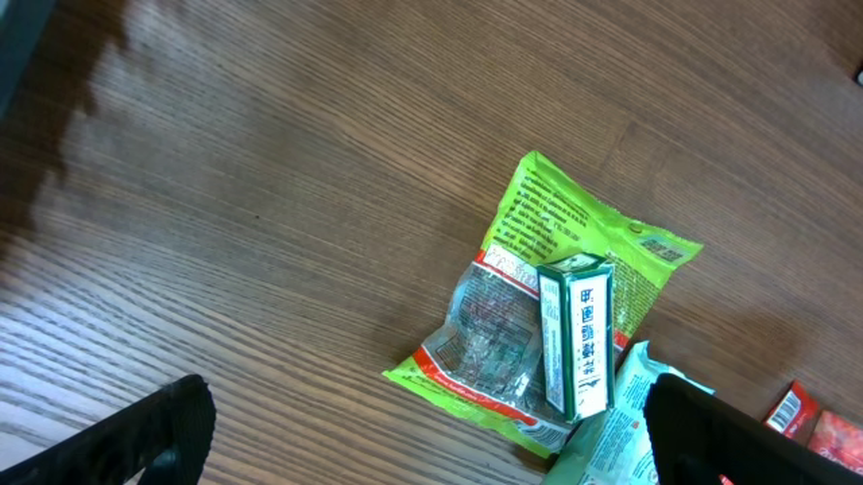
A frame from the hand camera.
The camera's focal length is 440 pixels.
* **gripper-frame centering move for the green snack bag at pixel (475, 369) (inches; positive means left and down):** (-1.0, 4.2)
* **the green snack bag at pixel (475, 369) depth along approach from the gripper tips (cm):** 12.5
